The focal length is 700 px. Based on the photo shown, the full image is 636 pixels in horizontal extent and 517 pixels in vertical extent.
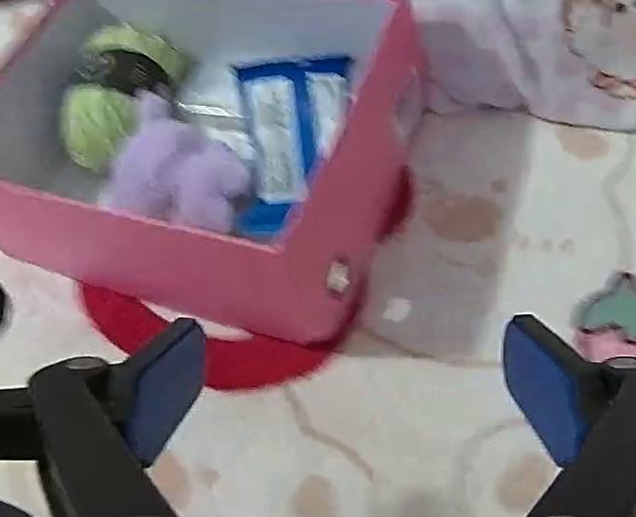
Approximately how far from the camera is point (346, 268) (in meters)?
0.405

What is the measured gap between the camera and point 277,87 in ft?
1.551

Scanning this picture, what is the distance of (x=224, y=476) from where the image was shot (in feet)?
1.253

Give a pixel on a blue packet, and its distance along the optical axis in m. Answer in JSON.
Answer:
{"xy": [292, 123], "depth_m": 0.464}

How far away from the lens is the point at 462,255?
0.432 metres

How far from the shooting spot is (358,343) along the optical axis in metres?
0.416

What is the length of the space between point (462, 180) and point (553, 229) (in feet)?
0.236

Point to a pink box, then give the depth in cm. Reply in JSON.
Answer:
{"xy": [169, 256], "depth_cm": 37.9}

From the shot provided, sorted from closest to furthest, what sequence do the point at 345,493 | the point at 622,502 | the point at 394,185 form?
the point at 622,502 → the point at 345,493 → the point at 394,185

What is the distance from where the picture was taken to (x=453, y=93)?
0.481 m

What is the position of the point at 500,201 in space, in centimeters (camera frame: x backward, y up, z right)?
(-44.5, 3.6, 11.7)

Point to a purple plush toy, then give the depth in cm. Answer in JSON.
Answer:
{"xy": [184, 180], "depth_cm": 45.1}

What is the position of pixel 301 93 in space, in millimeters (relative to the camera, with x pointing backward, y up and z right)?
(-470, 111, -12)

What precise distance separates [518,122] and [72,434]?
44.2 cm

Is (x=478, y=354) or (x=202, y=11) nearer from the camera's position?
(x=478, y=354)

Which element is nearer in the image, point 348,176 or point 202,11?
point 348,176

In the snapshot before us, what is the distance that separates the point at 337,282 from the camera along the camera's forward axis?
0.397 metres

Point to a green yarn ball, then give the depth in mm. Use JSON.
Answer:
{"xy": [117, 104], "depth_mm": 485}

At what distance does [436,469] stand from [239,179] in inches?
8.44

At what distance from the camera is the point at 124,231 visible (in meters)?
0.377

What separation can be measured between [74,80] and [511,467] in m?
0.440
